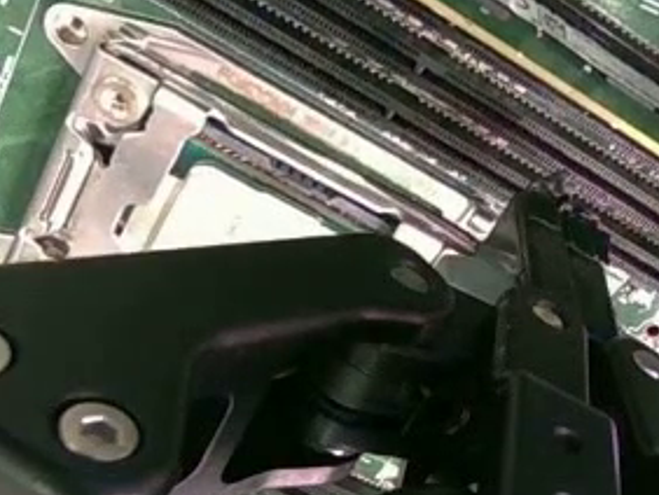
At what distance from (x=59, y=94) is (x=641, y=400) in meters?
0.12

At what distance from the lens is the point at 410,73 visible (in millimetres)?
160

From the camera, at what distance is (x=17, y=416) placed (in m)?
0.07

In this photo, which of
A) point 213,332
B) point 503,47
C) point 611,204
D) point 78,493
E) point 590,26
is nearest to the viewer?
point 78,493

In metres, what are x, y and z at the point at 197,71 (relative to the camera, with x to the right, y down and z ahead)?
(-0.023, -0.031, 0.170)

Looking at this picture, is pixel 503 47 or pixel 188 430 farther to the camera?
pixel 503 47

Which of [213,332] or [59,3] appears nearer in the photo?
[213,332]

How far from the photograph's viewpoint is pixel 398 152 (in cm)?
17.3

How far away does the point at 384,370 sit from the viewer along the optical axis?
10.6 centimetres

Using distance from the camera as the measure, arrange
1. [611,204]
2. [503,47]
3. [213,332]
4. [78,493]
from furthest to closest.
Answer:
[611,204] → [503,47] → [213,332] → [78,493]

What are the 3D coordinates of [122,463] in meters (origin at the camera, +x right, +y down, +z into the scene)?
(-0.015, 0.017, 0.072)

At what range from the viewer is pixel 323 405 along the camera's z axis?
0.11 m

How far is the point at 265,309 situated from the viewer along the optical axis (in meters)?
0.10

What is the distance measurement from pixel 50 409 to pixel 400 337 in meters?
0.04

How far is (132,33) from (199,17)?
0.041ft

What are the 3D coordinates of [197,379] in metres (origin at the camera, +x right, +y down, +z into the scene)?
(-0.012, 0.012, 0.088)

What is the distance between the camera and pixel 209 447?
0.320ft

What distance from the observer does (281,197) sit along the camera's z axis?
177mm

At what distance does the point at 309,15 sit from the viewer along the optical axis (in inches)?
6.20

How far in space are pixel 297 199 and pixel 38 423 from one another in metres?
0.11

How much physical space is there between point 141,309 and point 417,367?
0.112ft

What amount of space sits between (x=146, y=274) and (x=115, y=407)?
0.063 feet

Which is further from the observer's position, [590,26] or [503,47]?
[590,26]
